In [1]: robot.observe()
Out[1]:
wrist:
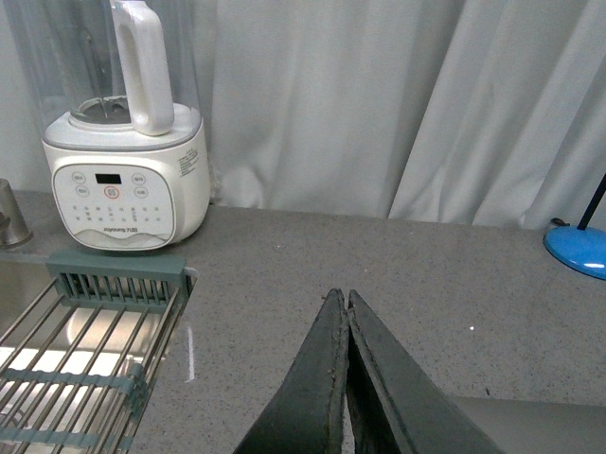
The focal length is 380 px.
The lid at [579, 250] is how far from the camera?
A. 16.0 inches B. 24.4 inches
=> B.
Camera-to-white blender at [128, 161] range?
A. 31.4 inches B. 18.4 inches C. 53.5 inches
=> B.
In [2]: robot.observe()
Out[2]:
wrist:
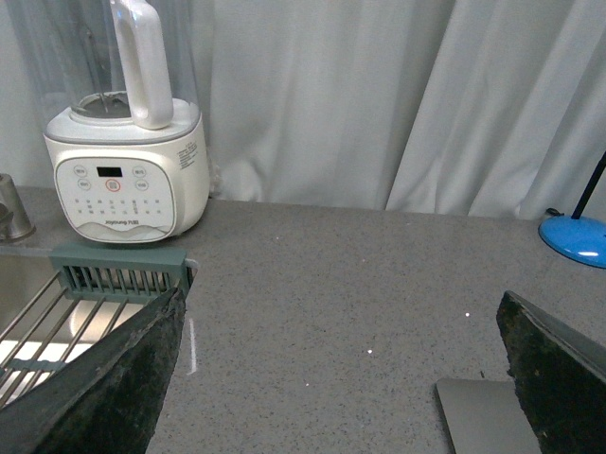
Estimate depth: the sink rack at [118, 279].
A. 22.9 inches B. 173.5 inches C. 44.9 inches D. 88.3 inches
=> A.
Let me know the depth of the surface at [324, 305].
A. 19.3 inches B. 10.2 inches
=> A.
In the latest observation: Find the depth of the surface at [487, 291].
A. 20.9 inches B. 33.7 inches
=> A.
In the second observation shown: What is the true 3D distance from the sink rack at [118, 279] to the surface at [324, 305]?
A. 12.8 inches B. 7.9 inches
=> A.
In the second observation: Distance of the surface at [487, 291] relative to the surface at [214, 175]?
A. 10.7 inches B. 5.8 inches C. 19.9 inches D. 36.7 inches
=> C.
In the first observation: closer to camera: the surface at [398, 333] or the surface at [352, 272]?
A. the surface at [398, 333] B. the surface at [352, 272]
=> A.
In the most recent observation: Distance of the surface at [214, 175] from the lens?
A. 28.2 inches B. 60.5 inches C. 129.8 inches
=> A.
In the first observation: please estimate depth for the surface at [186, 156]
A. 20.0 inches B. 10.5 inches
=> A.
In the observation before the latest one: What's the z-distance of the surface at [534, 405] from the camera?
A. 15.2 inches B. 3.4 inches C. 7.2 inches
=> A.
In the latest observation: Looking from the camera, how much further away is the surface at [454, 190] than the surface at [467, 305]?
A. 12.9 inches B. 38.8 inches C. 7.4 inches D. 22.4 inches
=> C.
